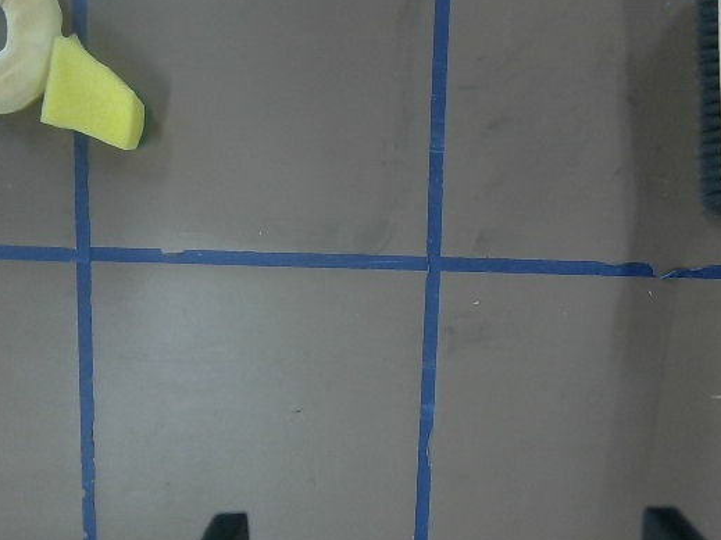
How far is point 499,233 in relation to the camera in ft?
1.456

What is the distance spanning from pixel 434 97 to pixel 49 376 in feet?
1.108

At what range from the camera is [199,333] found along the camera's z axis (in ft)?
1.523

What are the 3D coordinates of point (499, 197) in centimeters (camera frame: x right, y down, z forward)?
(9.6, -5.0, 44.1)

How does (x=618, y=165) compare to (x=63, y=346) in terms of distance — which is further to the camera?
(x=63, y=346)

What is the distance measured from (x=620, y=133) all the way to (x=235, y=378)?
31.9 centimetres

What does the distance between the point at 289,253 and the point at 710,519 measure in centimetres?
36.5

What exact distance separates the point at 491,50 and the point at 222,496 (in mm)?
370

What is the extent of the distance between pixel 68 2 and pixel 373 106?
21.7cm

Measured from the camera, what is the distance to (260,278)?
458 millimetres

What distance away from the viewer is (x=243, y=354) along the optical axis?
18.26 inches

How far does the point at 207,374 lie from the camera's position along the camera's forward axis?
18.38 inches

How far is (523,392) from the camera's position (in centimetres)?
45.3

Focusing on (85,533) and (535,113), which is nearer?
(535,113)

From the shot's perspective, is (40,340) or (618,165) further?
(40,340)

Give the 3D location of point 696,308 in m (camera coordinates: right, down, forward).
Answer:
(0.237, 0.027, 0.440)

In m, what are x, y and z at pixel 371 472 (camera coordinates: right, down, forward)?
(0.008, 0.148, 0.466)

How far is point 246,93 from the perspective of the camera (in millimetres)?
447

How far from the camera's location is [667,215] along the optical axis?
43.5 cm

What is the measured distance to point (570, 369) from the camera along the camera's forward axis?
0.450 meters

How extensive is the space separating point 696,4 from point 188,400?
445 millimetres
